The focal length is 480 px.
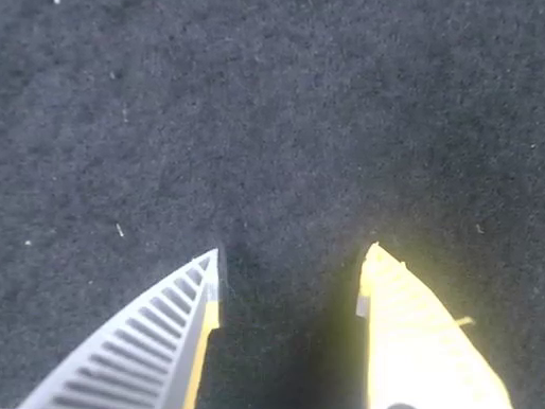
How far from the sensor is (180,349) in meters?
0.088

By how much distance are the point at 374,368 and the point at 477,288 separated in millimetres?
65

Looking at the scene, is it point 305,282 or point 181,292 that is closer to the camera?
point 181,292

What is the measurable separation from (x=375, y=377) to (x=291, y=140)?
0.059 meters

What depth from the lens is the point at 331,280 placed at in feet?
0.415

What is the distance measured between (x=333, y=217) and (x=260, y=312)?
0.102 ft

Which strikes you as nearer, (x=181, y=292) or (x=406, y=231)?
(x=181, y=292)

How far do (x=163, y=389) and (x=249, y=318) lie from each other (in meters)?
0.048

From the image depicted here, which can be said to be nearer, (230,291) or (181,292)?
(181,292)

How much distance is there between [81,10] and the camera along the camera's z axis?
0.104m

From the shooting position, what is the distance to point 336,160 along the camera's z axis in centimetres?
12.0

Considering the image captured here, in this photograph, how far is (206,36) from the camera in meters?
0.109

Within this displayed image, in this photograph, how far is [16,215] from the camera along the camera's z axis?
0.370ft

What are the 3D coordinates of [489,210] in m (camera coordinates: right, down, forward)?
(0.058, 0.002, 0.130)

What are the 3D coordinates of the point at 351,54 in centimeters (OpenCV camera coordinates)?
(1.9, -3.6, 11.5)

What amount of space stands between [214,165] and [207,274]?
2.7 centimetres

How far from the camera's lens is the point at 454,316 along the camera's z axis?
0.135m

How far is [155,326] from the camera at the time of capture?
93mm

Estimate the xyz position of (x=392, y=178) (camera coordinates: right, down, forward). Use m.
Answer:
(0.031, -0.007, 0.123)

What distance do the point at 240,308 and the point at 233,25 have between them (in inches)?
2.73

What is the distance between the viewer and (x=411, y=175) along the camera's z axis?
0.124m
